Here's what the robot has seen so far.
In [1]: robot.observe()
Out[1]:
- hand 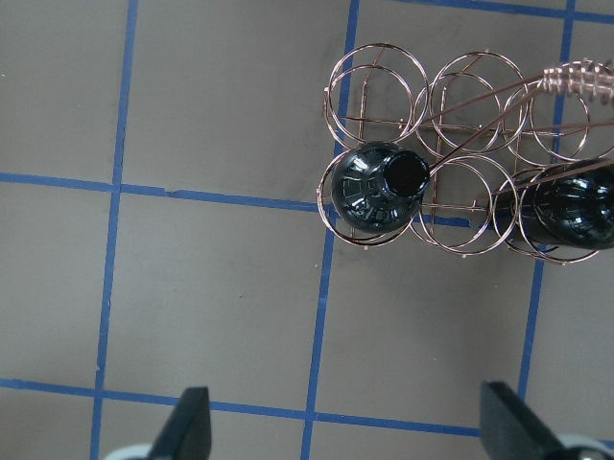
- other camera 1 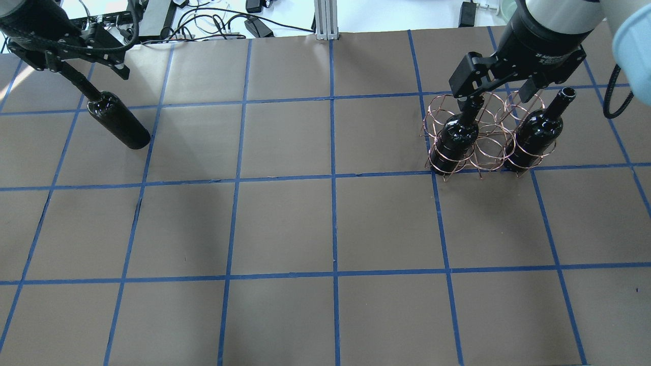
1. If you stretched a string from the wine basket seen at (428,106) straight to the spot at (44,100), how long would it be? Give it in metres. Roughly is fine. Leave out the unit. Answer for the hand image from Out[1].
0.42
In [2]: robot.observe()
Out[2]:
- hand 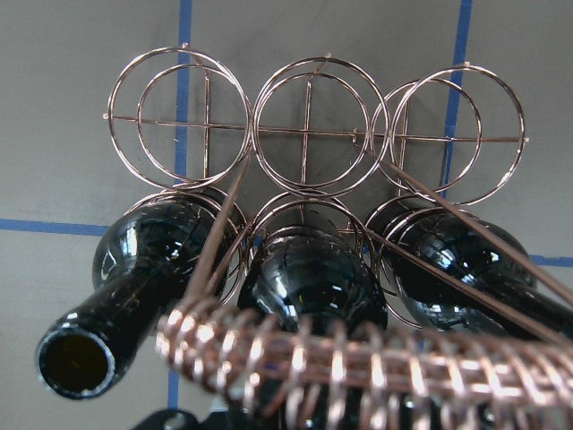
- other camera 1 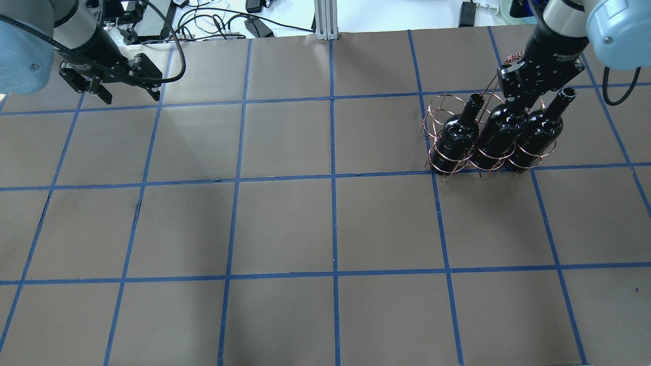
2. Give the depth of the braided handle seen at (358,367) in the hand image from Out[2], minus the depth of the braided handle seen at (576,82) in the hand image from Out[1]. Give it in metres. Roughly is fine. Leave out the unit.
-0.11
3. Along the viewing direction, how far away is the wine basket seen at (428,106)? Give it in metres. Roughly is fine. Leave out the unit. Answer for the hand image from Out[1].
0.45
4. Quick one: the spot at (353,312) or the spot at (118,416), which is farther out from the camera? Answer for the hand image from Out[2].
spot at (118,416)
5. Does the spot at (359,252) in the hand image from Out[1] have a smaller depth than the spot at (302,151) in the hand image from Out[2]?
no
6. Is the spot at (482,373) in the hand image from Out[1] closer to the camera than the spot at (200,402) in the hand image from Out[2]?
no
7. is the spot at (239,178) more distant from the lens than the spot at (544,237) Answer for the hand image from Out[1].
yes
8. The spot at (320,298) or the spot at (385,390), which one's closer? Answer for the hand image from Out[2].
spot at (385,390)
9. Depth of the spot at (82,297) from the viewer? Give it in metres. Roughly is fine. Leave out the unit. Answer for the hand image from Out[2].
0.39
